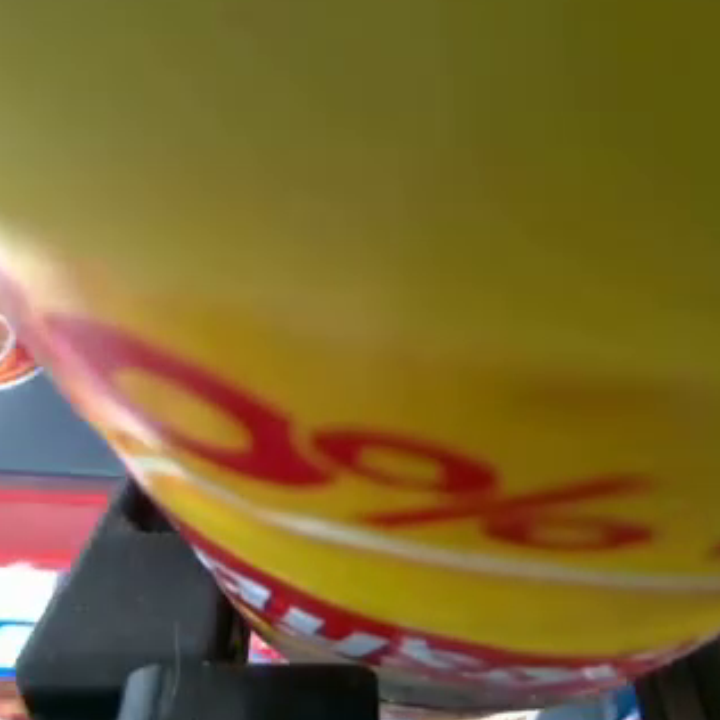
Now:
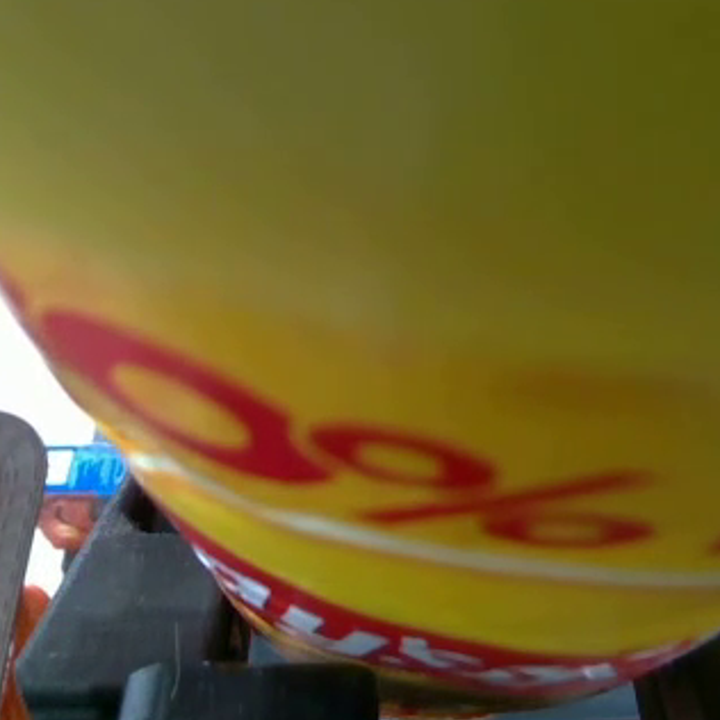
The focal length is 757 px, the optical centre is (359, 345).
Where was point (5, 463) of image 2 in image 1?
out of view
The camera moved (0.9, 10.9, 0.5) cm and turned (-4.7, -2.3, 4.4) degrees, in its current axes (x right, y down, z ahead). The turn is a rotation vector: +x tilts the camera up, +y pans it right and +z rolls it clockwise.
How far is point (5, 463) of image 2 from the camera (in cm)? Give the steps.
Same point in image 1: out of view, so can't triangulate
Estimated depth ≈ 28.4 cm
